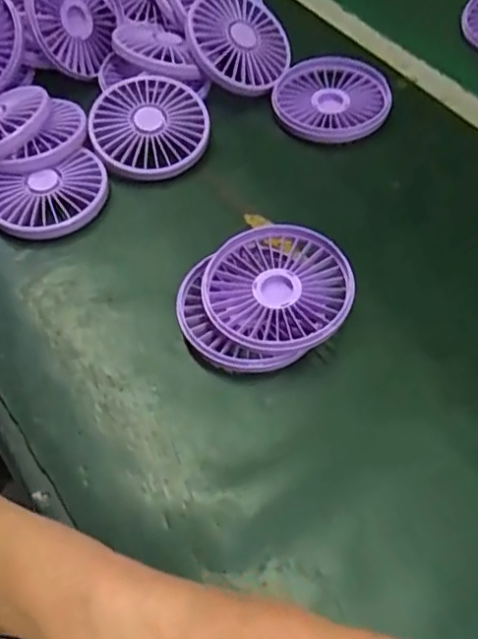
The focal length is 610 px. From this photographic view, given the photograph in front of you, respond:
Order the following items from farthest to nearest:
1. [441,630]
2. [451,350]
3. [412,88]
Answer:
[412,88] > [451,350] > [441,630]

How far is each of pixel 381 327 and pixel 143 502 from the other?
0.582ft

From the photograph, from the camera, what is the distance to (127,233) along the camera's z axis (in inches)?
16.95

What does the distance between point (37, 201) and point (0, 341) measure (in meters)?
0.113

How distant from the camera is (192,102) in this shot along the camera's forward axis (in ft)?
1.573

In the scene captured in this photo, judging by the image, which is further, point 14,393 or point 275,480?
point 14,393

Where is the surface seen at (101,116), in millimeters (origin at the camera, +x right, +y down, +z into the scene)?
(-103, -151, 470)

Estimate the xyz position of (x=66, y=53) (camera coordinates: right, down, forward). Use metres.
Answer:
(-0.141, -0.215, 0.515)

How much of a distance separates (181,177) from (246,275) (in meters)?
0.118

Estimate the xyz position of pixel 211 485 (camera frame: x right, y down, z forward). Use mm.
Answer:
(-15, 89, 323)

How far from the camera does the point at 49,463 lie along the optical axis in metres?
0.332

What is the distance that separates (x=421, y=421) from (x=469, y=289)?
0.105 m

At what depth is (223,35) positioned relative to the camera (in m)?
0.500

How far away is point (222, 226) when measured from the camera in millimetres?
428

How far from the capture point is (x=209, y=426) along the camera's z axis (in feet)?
1.126

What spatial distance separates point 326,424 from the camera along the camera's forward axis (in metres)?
0.342

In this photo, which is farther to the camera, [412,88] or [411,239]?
[412,88]

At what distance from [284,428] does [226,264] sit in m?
0.112

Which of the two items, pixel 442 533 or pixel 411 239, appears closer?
pixel 442 533

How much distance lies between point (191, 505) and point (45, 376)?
12.2 centimetres

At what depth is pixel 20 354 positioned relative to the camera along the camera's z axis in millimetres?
373

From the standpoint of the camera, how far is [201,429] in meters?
0.342

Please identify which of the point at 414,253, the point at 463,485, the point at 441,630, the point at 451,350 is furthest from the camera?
the point at 414,253
